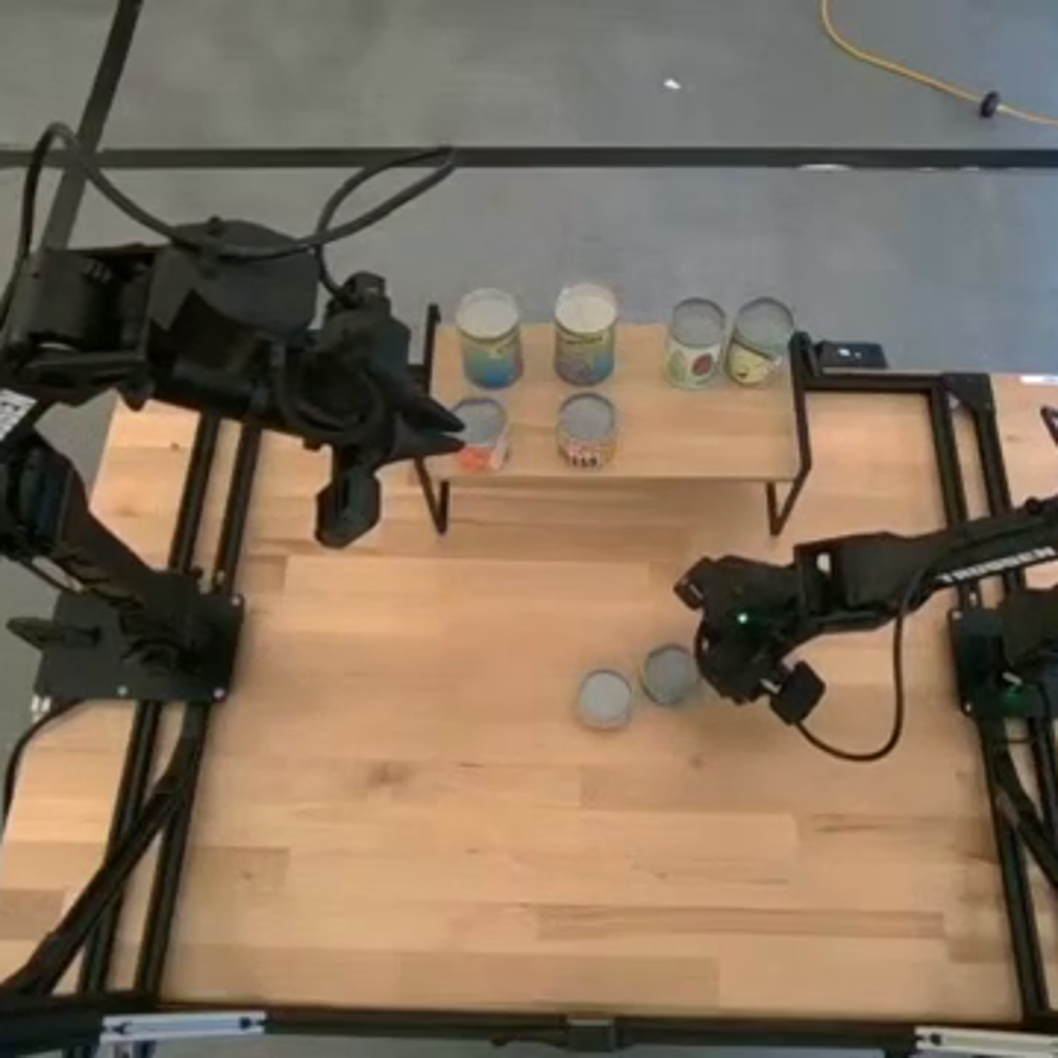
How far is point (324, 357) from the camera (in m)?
0.55
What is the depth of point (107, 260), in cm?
51.6
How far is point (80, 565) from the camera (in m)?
0.77
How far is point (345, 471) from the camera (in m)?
0.56
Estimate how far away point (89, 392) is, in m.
0.51
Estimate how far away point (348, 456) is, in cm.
58.7
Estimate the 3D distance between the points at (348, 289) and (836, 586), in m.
0.48
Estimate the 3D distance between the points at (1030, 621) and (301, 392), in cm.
71.4
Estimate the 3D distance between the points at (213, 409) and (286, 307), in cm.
10.4
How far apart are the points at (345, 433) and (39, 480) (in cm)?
27.0
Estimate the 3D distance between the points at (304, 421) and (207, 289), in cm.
12.0
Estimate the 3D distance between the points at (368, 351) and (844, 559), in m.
0.46
